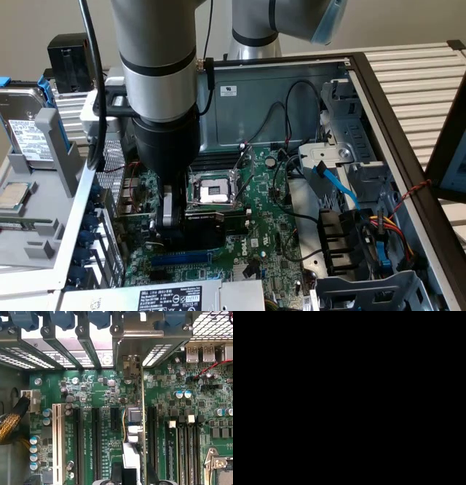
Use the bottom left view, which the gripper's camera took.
range to the spot at x=63, y=334 = 11.8 cm
depth reading for the spot at x=52, y=317 = 10.4 cm
the motherboard at x=199, y=396 z-depth = 22.6 cm
